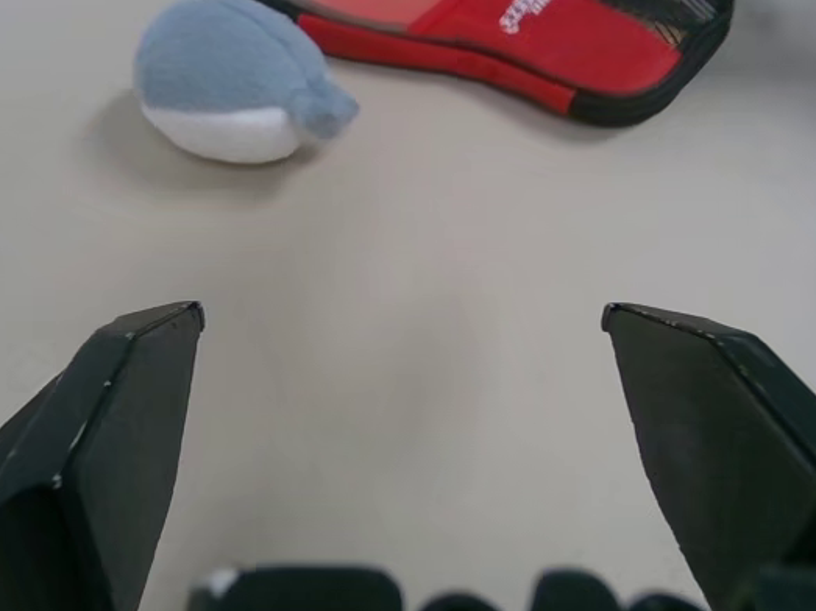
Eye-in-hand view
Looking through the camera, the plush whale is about 22 centimeters away.
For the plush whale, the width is 7 centimeters.
